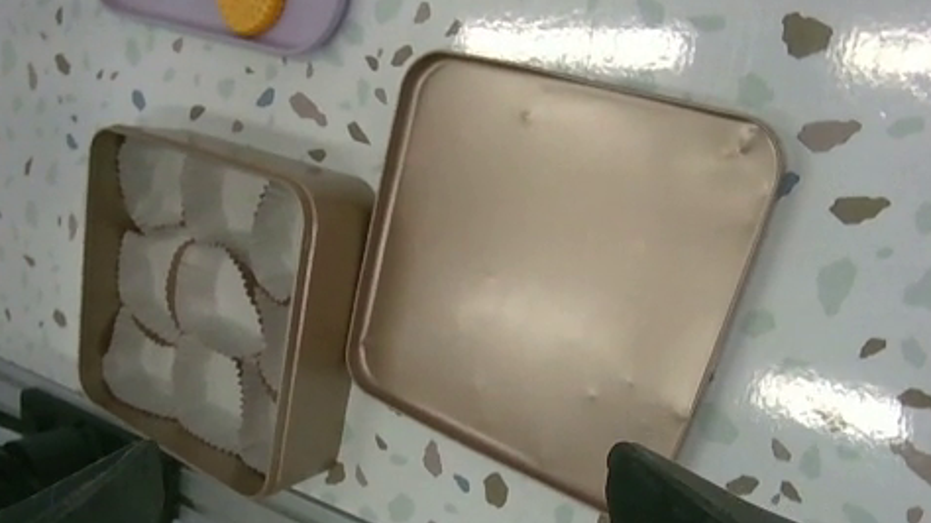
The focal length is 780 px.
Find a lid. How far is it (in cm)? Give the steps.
Location: (564, 227)
Edge pixels: (512, 465), (602, 88)
Apparent size = sqrt((602 - 512)^2 + (465 - 88)^2) = 388 px
True size: about 18.4 cm
Distance = focal length * true size / apparent size = 780 * 18.4 / 388 = 37.0 cm
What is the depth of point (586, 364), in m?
0.365
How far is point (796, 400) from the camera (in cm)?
31.5
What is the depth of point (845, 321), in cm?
30.0
